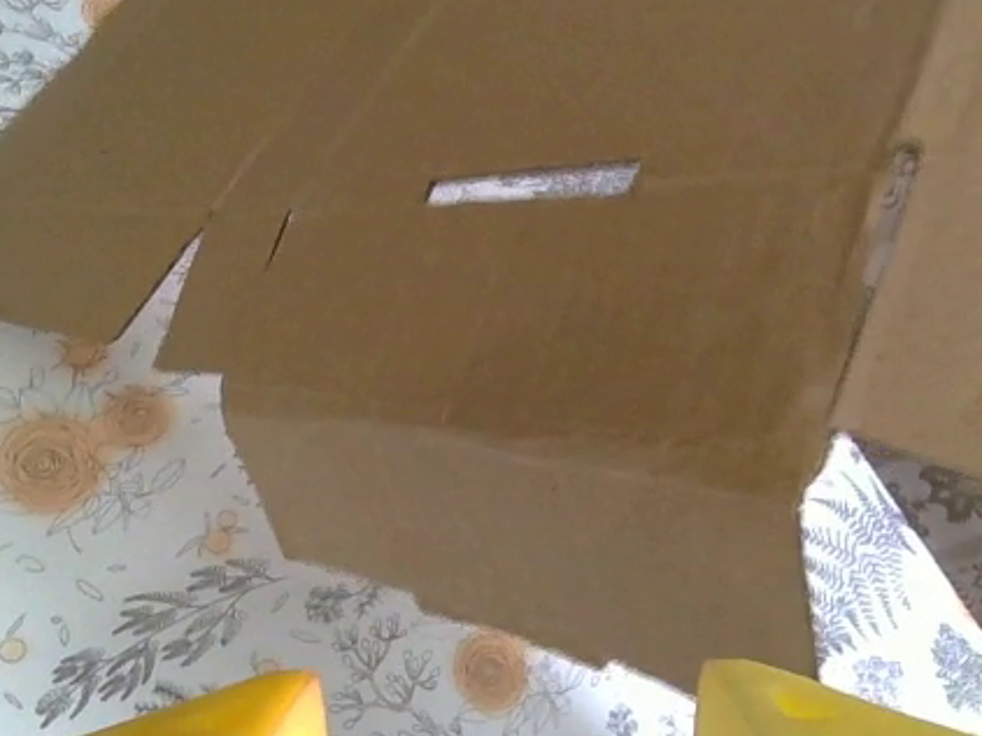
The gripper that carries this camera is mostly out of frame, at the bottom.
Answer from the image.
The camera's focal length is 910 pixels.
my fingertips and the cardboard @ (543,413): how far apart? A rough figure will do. Around 7 centimetres.
